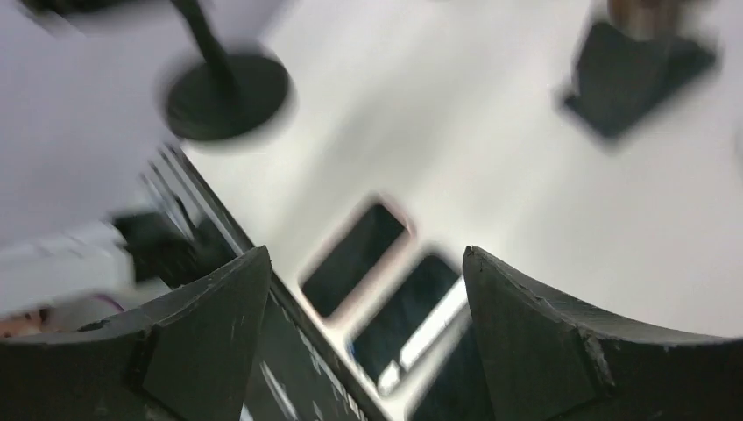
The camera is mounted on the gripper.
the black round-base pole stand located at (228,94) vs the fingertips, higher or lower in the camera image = higher
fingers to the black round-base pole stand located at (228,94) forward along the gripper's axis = 18.4 centimetres
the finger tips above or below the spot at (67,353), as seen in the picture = above
